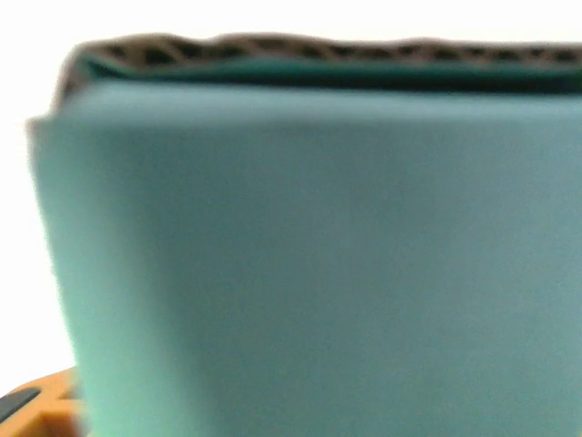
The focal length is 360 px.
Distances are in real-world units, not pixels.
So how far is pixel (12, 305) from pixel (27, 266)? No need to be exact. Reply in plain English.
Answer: About 16 mm, straight-line.
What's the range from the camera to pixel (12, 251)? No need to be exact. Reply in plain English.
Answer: The depth is 112 mm.
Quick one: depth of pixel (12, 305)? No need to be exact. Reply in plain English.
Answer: The depth is 117 mm.
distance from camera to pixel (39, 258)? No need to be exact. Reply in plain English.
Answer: The depth is 114 mm.
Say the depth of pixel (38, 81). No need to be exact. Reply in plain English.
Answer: It's roughly 101 mm from the lens.
